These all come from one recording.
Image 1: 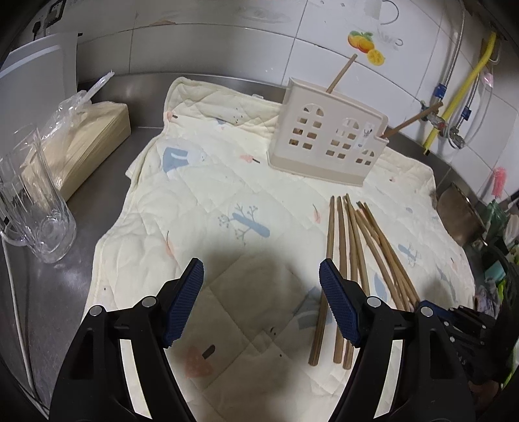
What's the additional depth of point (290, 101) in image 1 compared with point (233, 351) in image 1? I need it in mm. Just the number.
114
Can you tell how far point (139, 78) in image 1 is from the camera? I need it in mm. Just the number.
274
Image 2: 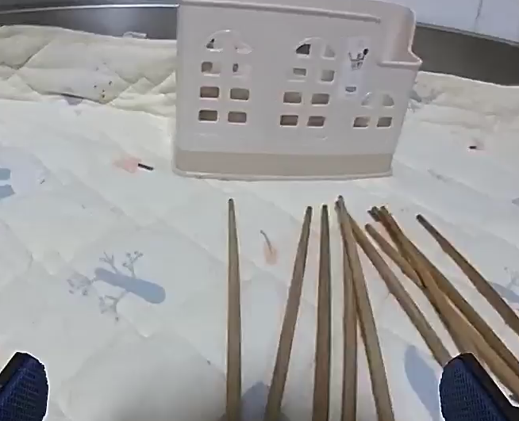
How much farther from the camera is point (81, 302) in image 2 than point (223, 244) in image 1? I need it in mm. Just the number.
65
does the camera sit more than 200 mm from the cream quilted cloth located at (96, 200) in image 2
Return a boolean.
true
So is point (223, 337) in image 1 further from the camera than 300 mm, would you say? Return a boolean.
false
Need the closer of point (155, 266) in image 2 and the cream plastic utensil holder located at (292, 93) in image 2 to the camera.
point (155, 266) in image 2
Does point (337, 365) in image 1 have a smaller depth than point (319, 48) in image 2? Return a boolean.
true
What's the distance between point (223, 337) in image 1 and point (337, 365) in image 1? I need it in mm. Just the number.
108
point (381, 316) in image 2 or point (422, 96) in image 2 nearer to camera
point (381, 316) in image 2
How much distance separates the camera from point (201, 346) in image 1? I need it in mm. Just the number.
123
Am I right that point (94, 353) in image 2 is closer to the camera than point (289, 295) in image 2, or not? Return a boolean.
true
